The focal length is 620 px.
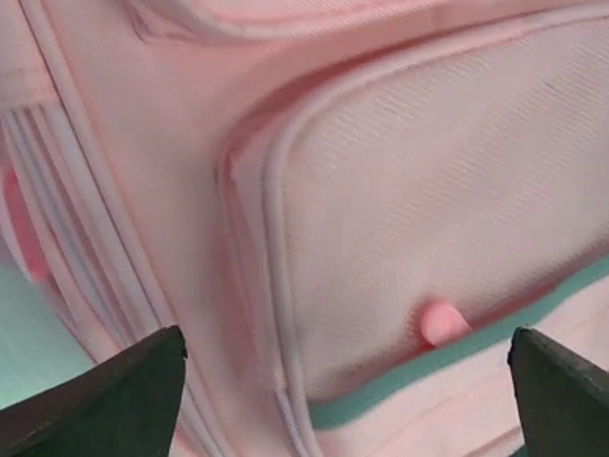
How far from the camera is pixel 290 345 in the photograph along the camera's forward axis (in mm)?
165

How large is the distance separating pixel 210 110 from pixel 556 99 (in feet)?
0.383

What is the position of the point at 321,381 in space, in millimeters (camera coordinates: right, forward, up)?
(5, 172, -44)

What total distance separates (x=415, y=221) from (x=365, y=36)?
0.177 ft

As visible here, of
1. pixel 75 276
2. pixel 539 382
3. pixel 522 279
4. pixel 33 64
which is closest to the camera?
pixel 539 382

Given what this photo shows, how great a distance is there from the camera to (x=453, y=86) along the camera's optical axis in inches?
6.98

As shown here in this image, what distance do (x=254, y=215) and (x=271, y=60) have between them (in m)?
0.040

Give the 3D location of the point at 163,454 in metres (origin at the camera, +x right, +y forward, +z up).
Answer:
(-0.031, 0.131, -0.049)

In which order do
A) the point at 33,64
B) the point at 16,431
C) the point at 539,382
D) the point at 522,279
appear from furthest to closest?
the point at 522,279 → the point at 33,64 → the point at 539,382 → the point at 16,431

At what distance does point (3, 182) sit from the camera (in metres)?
0.168

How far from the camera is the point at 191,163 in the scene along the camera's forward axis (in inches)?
6.34

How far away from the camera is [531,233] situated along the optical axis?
0.205m

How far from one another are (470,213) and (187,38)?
0.322ft

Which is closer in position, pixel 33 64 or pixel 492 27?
pixel 33 64

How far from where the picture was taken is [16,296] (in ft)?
0.888

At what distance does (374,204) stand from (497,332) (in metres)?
0.068

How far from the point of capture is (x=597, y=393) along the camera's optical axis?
0.307 ft

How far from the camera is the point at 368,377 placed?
18.1 cm

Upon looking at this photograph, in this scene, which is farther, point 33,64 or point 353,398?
point 353,398

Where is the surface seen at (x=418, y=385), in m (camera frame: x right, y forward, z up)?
(0.036, 0.188, -0.050)

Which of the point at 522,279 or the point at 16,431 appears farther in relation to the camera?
the point at 522,279

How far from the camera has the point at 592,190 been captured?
0.717ft
